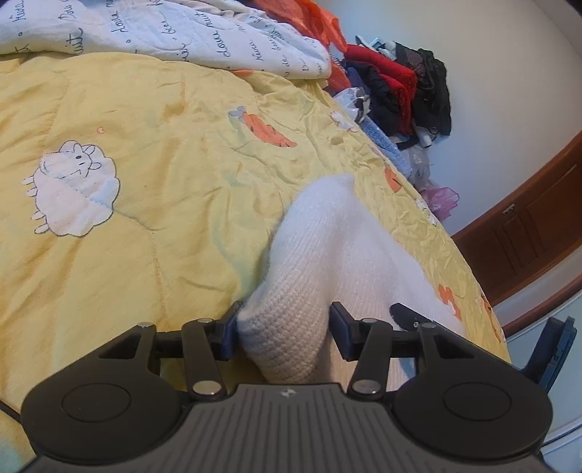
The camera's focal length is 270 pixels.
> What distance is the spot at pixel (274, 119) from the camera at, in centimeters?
About 34.8 cm
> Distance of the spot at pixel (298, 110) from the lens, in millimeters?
About 401 mm
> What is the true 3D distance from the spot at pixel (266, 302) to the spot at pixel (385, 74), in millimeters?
About 1756 mm
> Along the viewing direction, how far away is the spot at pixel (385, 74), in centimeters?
About 137.4 cm
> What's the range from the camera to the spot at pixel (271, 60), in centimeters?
About 37.7 cm
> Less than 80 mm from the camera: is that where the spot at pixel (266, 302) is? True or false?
False
